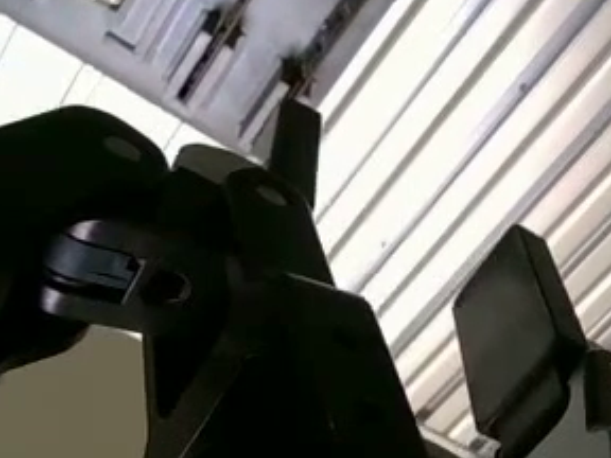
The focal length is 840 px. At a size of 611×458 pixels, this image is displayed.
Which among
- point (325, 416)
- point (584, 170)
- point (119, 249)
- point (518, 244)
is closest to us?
point (325, 416)

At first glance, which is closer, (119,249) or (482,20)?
(119,249)

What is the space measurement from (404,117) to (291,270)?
0.278m

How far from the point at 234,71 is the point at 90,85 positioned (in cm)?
6.4

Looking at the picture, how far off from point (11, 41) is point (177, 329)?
0.945ft

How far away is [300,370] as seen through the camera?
83 millimetres

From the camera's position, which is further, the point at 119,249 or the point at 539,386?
the point at 539,386

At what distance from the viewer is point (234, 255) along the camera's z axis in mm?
104

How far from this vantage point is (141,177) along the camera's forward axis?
10.7 cm

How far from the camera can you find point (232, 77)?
0.358 meters

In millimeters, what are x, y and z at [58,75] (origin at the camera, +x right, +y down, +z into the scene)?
(-106, -66, 368)

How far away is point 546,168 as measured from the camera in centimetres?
38.0

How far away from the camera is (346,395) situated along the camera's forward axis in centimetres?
8.0

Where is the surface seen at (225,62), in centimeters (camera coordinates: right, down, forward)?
(-3.3, -6.9, 35.4)

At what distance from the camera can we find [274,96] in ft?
1.106

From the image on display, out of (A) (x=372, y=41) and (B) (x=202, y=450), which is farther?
(A) (x=372, y=41)

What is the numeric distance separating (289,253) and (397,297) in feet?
1.051

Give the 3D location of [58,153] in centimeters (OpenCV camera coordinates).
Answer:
(-3.0, -0.9, 10.4)

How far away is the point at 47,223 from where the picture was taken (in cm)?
9.4

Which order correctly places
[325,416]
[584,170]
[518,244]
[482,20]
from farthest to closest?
[584,170]
[482,20]
[518,244]
[325,416]

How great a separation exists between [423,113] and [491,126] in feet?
0.103

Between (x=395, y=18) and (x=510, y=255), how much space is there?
0.722ft

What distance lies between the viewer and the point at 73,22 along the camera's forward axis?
1.141 ft
